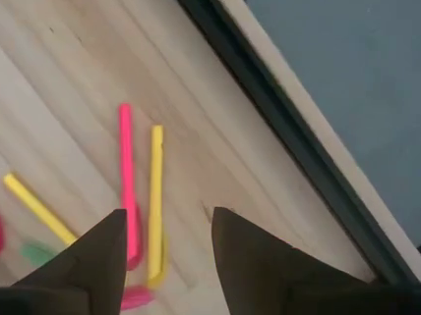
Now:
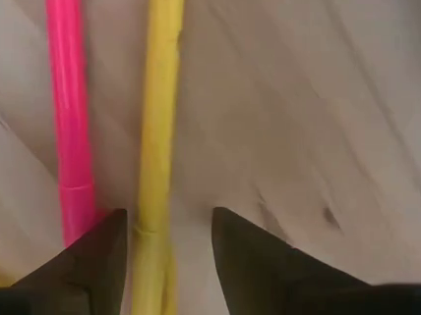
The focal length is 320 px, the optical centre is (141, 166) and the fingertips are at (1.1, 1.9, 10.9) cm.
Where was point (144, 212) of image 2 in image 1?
[152, 209]
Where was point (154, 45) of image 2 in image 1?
[154, 148]
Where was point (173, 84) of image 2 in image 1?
[162, 160]
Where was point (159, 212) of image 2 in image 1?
[158, 210]
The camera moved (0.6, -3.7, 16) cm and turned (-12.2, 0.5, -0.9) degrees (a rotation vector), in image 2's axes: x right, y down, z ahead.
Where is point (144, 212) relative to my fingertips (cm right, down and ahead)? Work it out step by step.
Match in image 1: (152, 209)
Lens distortion: small
Without the rotation = (152, 209) rotated by (12.2, -0.5, 0.9) degrees = (149, 141)
Parallax in y = 141 - 212 = -71 px
Pixels from centre = 141 - 166 = -25 px
Depth = (focal length * move down - pixels from centre * move ahead) / parallax = (320 * (-3.7) - (-25) * 16) / (-71) = (-1184 - (-400)) / (-71) = -784 / (-71) = 11.0 cm
Right of the camera = (x - centre x) * depth / focal length = (144 - 141) * 11.0 / 320 = 0.1 cm
Down from the camera = (y - centre y) * depth / focal length = (212 - 166) * 11.0 / 320 = 1.6 cm
From the fingertips = (right, down, depth) - fingertips = (0.1, 1.6, 11.0) - (1.1, 1.9, 10.9) = (-1.0, -0.3, 0.1) cm
Between the fingers? yes
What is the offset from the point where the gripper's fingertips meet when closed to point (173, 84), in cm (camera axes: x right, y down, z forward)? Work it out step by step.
Match in image 1: (162, 160)
Lens distortion: small, but the shift is too small to rely on once the turn is undone
Estimated depth ~ 9.4 cm
Right of the camera = (x - centre x) * depth / focal length = (173 - 141) * 9.4 / 320 = 0.9 cm
Down from the camera = (y - centre y) * depth / focal length = (84 - 166) * 9.4 / 320 = -2.4 cm
From the fingertips = (right, down, depth) - fingertips = (0.9, -2.4, 9.4) - (1.1, 1.9, 10.9) = (-0.2, -4.3, -1.5) cm
Between the fingers? no
